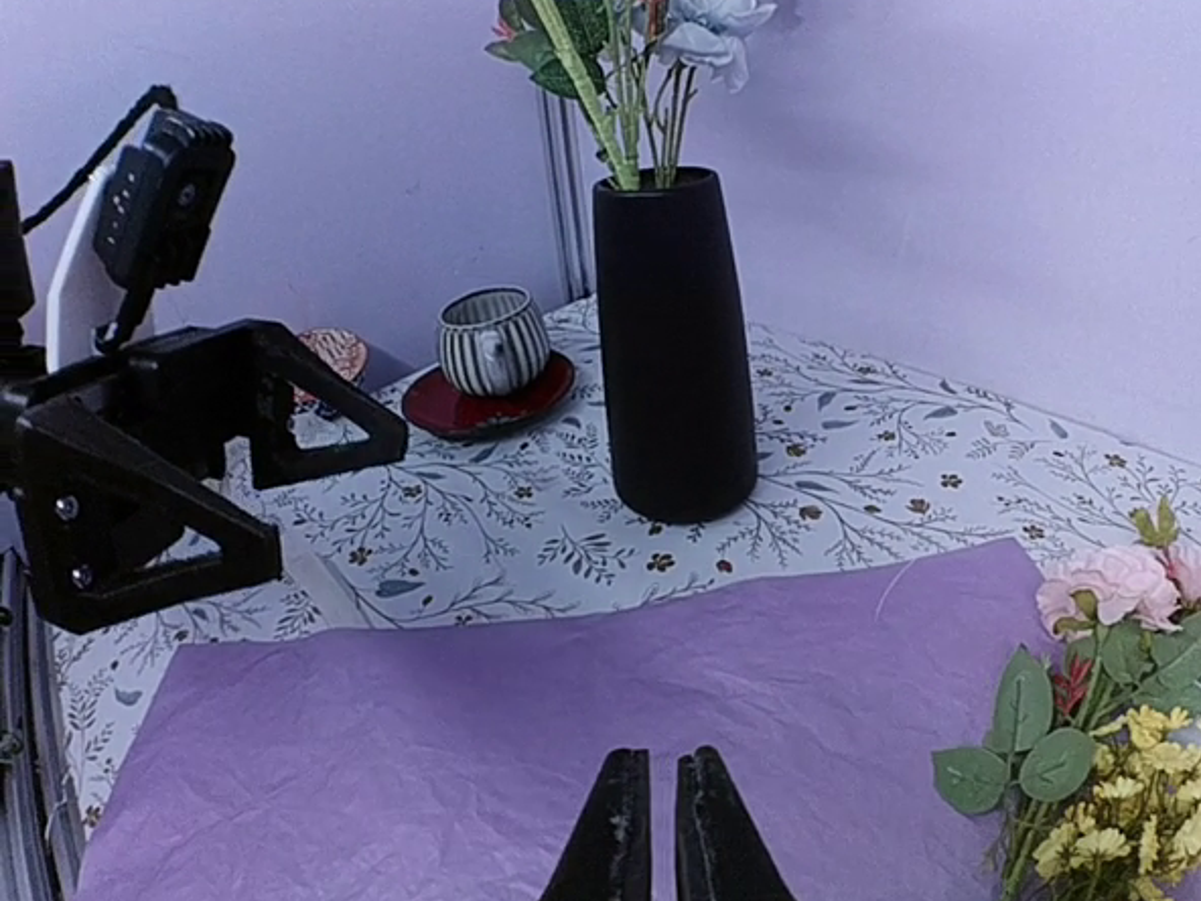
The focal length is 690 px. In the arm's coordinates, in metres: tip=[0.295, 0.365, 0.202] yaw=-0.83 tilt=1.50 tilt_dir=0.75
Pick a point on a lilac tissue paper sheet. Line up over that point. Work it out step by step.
Lilac tissue paper sheet: pixel (368, 770)
Where the gripper would land: below the picture
Error right in the picture ≈ -0.161 m
Error up in the picture ≈ 0.116 m
Picture right, in the arm's axes = (cos(yaw), sin(yaw)) = (cos(-0.83), sin(-0.83)) = (0.675, -0.738)
Picture up, in the arm's axes = (-sin(yaw), cos(yaw)) = (0.738, 0.675)
Move = error right × picture right + error up × picture up = -0.161 × (0.675, -0.738) + 0.116 × (0.738, 0.675) = (-0.023, 0.197) m
Goal = tip + move = (0.295, 0.365) + (-0.023, 0.197) = (0.272, 0.562) m
Distance to move = √((-0.023)² + 0.197²) = 0.198 m
Lined up before the move (within 0.02 m)? 0.198 ≥ 0.02, so no
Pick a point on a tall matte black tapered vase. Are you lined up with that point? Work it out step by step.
Tall matte black tapered vase: pixel (674, 341)
Where the gripper would land: below the picture
Error right in the picture ≈ 0.008 m
Error up in the picture ≈ 0.298 m
Picture right, in the arm's axes = (cos(yaw), sin(yaw)) = (cos(-0.83), sin(-0.83)) = (0.675, -0.738)
Picture up, in the arm's axes = (-sin(yaw), cos(yaw)) = (0.738, 0.675)
Move = error right × picture right + error up × picture up = 0.008 × (0.675, -0.738) + 0.298 × (0.738, 0.675) = (0.225, 0.195) m
Goal = tip + move = (0.295, 0.365) + (0.225, 0.195) = (0.520, 0.560) m
Distance to move = √(0.225² + 0.195²) = 0.298 m
Lined up (within 0.02 m)? 0.298 ≥ 0.02, so no
